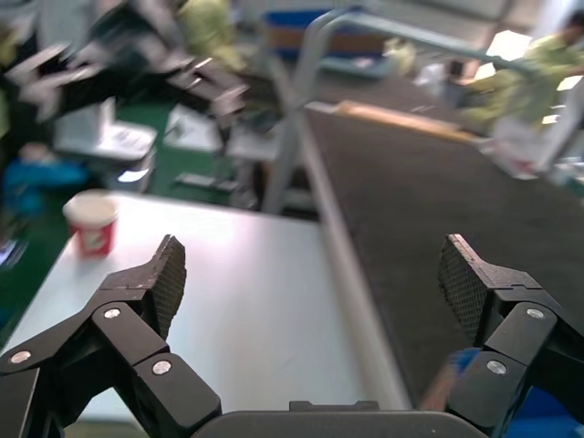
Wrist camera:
gripper aperture needed for the red cup near column 91, row 224?
[a] 0.094 meters [b] 0.057 meters [c] 0.035 meters [d] 0.021 meters
[a] 0.094 meters

Can you estimate how long the red cup near column 91, row 224 is?
[a] 0.794 meters [b] 0.140 meters [c] 0.249 meters [d] 0.445 meters
[b] 0.140 meters

Range to the red cup near column 91, row 224?
[a] 5.882 meters [b] 2.963 meters [c] 0.752 meters [d] 1.492 meters
[c] 0.752 meters

